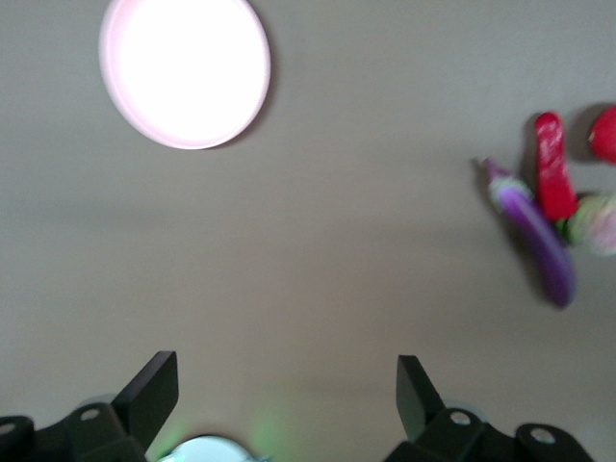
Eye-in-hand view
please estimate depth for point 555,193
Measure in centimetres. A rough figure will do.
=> 47
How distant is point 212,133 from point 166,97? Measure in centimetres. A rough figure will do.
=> 7
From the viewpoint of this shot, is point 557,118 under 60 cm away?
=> Yep.
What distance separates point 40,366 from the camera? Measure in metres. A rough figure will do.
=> 0.63
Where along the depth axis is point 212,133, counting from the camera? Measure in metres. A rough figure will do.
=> 0.48
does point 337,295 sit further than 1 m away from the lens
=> Nope.
